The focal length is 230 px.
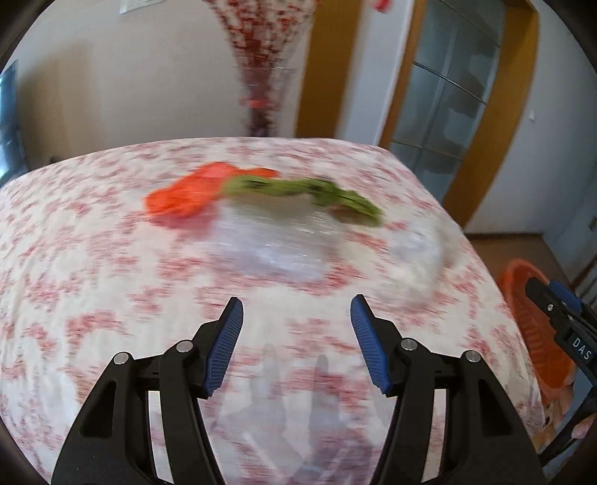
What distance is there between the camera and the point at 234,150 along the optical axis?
1.164 ft

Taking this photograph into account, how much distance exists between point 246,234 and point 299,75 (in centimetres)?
73.5

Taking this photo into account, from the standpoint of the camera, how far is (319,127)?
0.793m

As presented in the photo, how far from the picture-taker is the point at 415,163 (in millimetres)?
1336

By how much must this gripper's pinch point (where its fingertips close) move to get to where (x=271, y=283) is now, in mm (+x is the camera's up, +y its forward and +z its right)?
(1, 55, -22)

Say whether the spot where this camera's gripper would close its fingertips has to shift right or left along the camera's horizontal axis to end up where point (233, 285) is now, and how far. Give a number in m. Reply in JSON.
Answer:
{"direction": "left", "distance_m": 0.052}

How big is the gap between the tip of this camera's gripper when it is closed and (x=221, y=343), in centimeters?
5.7

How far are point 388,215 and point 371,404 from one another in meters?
0.225

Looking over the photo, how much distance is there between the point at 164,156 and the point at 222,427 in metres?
0.382

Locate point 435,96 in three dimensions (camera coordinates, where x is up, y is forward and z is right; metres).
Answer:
(0.874, 0.984, 0.818)

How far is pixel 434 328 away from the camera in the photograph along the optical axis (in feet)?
0.564

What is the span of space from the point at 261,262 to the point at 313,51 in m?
0.766

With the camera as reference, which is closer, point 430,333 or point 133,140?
point 430,333

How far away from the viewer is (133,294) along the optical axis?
0.500 feet

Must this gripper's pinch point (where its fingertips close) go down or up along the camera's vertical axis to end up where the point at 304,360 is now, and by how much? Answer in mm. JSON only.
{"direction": "down", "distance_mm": 47}

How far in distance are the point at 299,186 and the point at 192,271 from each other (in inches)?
4.54

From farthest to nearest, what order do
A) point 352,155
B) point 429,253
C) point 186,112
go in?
point 186,112 > point 352,155 > point 429,253

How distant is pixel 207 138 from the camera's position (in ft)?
1.268

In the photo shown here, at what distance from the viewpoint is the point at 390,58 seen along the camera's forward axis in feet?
1.998

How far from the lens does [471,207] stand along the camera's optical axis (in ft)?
4.312

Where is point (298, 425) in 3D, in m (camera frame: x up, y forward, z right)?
(-0.114, 0.110, 0.000)

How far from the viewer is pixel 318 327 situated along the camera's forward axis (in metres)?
0.164

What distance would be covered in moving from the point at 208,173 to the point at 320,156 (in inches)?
8.64

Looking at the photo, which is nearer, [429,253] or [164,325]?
[164,325]

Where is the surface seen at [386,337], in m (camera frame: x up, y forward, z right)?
(-0.038, 0.082, 0.035)

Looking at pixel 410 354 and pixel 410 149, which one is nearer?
pixel 410 354

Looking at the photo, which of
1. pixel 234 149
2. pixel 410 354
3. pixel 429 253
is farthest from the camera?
pixel 234 149
